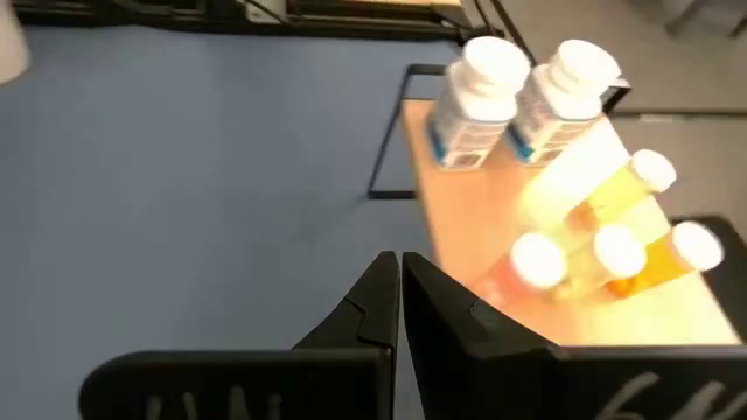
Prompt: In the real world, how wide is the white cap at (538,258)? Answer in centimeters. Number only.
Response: 2.6

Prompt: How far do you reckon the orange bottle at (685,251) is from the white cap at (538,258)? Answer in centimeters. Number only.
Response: 9.5

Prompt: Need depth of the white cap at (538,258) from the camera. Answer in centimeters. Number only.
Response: 17.8

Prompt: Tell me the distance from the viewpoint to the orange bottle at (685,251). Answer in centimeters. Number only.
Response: 20.4

